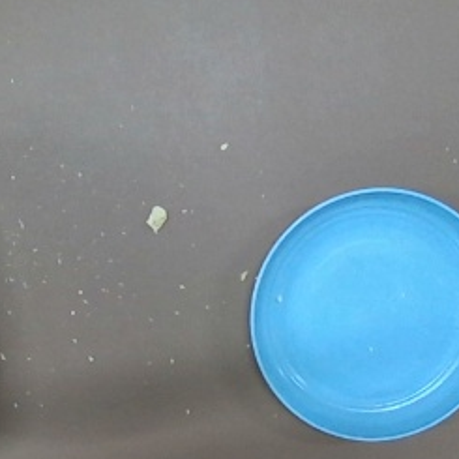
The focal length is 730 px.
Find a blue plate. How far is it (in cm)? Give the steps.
Location: (375, 315)
Edges: (377, 190), (377, 439)
Span in the image = 439 - 190 = 249 px
Physical span ≈ 19.7 cm
Distance = focal length × physical span / span in the image = 730 × 19.7 / 249 = 57.8 cm
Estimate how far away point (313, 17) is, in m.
0.539
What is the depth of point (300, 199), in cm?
56.5
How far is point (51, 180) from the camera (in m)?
0.556
